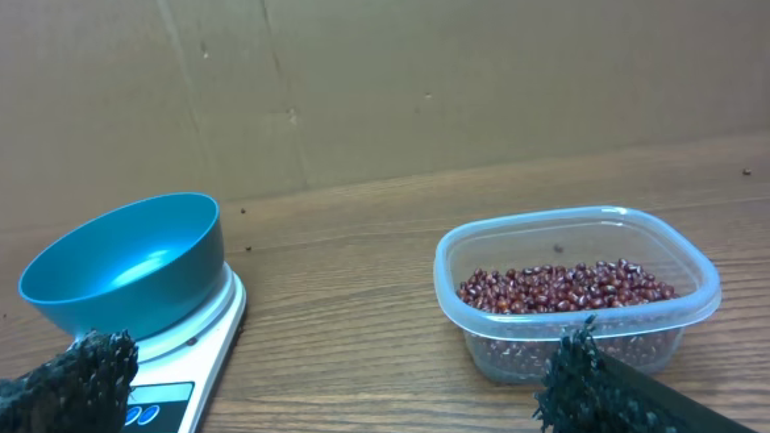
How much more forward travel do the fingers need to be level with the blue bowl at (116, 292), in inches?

About 6.8 inches

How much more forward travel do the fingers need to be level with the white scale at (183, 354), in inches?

About 7.4 inches

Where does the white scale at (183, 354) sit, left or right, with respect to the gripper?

Left

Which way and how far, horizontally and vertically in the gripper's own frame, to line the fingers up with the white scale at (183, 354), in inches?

Left 5.2 inches, then down 7.2 inches

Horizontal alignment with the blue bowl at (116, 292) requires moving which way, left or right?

Left

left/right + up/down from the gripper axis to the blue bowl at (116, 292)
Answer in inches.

Left 6.4 inches, then down 4.5 inches

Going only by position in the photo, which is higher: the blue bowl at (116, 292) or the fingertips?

The blue bowl at (116, 292)

